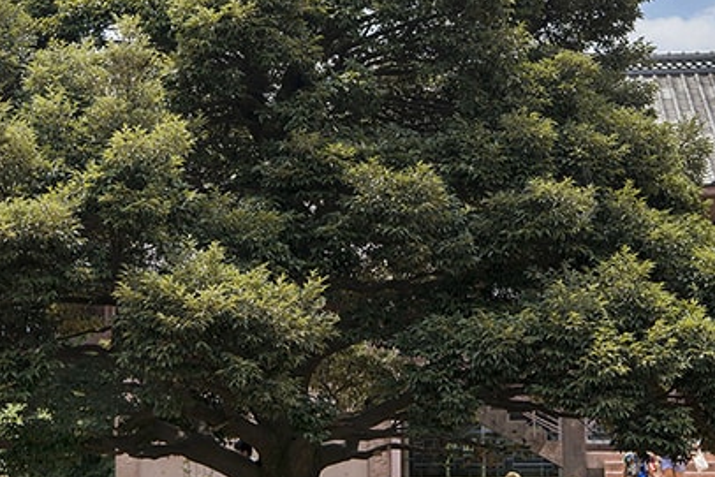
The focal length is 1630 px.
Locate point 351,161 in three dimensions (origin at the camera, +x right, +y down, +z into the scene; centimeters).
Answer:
(-6, -71, 1496)

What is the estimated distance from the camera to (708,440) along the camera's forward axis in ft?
48.8

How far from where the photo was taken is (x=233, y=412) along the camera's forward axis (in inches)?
577

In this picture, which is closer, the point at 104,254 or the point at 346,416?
the point at 104,254

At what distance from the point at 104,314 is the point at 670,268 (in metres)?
5.74

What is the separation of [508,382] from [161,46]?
4.68 metres

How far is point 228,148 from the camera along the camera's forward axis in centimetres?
1609

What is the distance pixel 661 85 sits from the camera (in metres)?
31.5

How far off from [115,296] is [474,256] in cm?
340

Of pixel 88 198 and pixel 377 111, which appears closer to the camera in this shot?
pixel 88 198

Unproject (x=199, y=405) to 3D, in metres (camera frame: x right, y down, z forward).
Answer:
(-1.39, 1.48, 14.33)

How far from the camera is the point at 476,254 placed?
15.0m

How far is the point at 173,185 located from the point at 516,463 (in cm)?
1424

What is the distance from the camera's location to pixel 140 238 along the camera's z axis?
13.9 metres

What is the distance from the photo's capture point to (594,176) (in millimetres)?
15957

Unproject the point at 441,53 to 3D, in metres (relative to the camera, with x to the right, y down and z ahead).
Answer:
(0.81, -1.79, 15.94)

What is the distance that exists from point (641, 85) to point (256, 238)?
20.4ft

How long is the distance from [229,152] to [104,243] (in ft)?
7.87

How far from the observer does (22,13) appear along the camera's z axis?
16085 mm

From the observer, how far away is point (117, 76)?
48.6ft
